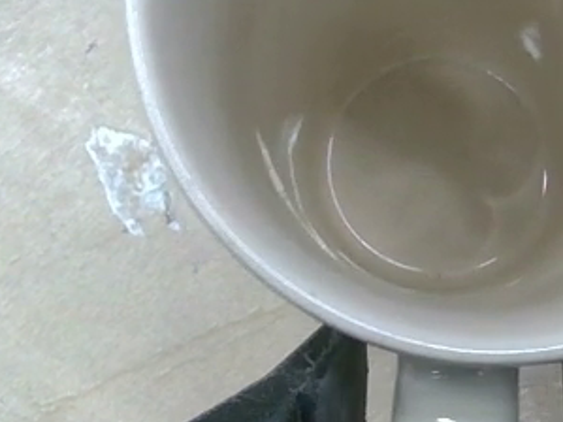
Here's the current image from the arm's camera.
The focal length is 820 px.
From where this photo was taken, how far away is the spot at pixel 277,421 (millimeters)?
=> 95 mm
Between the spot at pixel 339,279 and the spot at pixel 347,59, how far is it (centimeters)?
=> 10.3 cm
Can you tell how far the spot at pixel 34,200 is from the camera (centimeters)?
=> 25.6 cm
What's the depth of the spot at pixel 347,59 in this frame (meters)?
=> 0.195 m
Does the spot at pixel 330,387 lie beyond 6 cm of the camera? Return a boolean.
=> true
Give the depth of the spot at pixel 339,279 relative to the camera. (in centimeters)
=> 10.2 cm
